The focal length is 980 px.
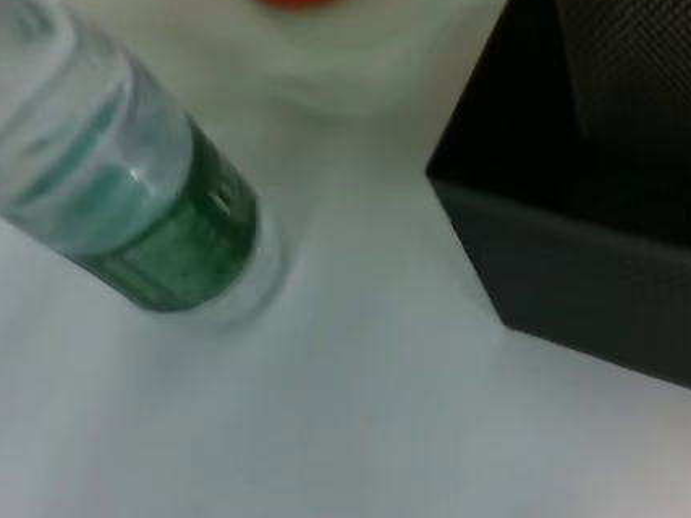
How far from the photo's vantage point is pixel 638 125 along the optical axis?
12.15 inches

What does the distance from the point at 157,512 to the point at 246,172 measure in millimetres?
132

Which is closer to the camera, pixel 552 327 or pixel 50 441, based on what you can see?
pixel 552 327

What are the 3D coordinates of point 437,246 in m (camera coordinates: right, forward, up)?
(0.032, 0.342, 0.004)

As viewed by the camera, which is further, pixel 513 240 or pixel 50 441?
pixel 50 441

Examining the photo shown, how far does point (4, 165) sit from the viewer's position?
25.4 cm

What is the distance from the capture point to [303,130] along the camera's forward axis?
380 mm

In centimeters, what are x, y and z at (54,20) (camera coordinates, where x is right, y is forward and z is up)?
(-7.6, 25.7, 6.2)

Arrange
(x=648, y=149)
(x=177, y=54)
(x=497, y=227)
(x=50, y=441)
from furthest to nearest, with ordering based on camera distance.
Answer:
(x=177, y=54) → (x=50, y=441) → (x=648, y=149) → (x=497, y=227)

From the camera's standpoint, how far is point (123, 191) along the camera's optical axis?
27.3cm

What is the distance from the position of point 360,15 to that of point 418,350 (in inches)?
5.55

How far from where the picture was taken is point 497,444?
0.307 meters

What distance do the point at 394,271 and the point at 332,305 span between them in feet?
0.082

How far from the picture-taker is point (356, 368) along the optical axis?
333 mm

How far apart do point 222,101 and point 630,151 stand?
162 mm

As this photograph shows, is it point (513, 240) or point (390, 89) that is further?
point (390, 89)

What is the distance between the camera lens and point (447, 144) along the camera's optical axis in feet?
0.769

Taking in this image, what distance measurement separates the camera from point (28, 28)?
9.82 inches

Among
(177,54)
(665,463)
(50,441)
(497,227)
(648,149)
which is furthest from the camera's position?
(177,54)

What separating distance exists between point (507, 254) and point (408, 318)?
84 mm

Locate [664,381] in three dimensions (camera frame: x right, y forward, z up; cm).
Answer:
(9.6, 29.9, -3.7)

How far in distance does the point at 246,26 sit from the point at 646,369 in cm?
20.9

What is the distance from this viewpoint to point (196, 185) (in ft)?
0.961
